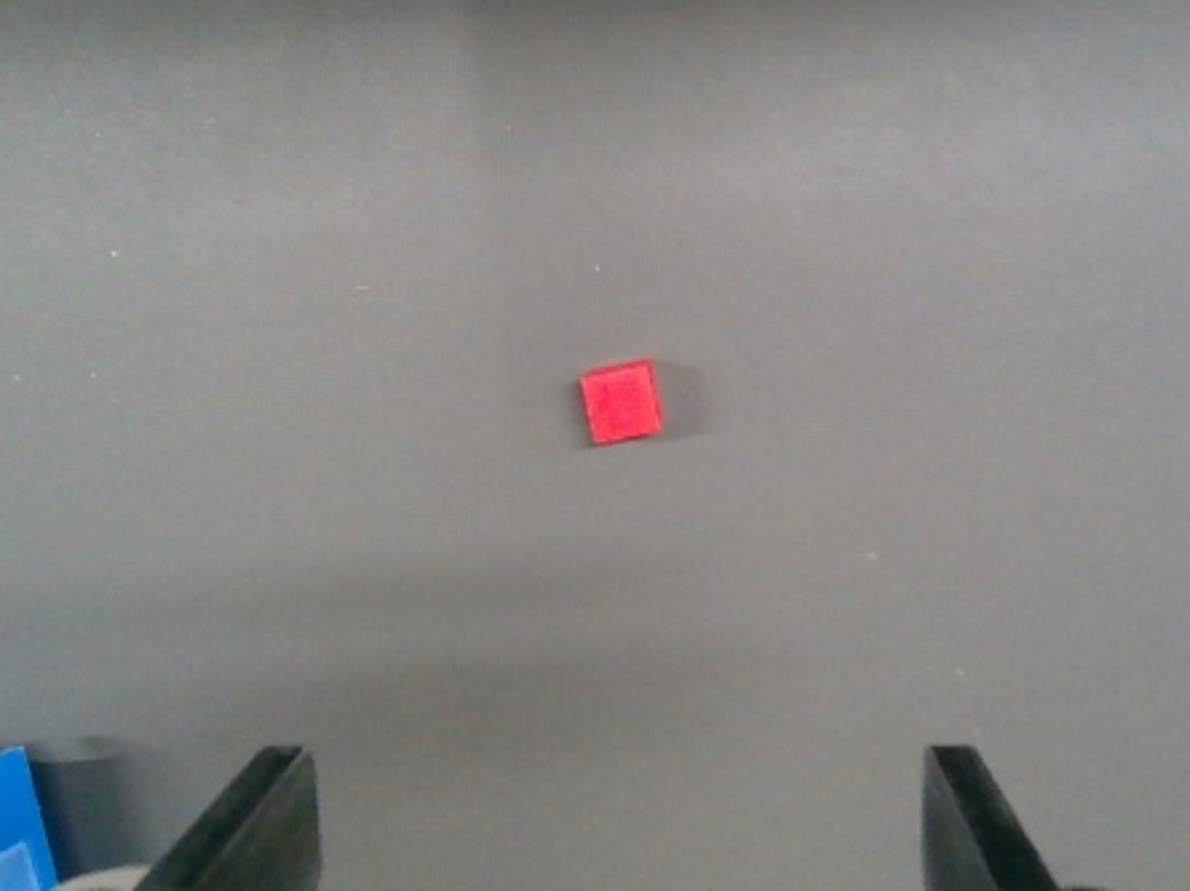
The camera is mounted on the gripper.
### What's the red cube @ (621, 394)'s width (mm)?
My estimate is 39 mm.

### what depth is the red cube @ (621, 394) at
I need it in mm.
The depth is 556 mm.

